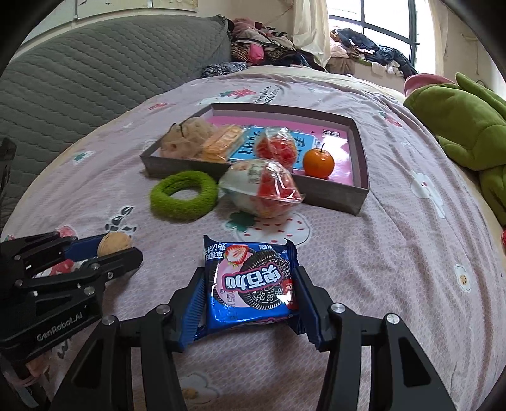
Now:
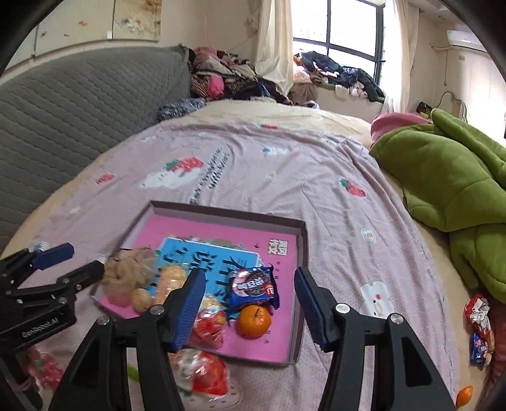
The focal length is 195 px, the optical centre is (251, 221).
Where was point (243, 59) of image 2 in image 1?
[280, 32]
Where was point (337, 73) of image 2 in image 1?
[373, 51]
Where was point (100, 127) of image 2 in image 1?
[148, 76]
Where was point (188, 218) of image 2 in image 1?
[247, 116]
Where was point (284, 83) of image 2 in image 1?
[322, 55]
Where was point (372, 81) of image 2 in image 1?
[407, 61]
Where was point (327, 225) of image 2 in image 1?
[371, 133]
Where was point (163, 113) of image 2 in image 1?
[207, 71]
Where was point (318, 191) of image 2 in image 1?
[360, 115]
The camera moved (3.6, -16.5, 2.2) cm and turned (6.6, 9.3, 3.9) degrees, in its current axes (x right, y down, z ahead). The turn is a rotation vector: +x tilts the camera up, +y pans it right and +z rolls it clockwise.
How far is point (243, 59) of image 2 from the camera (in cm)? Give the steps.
Same point in image 1: (280, 32)
Lens distortion: too large to triangulate
Depth by eye ≈ 170.7 cm
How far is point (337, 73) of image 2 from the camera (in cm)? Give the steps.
Same point in image 1: (373, 51)
Lens distortion: too large to triangulate
Depth by eye ≈ 184.7 cm
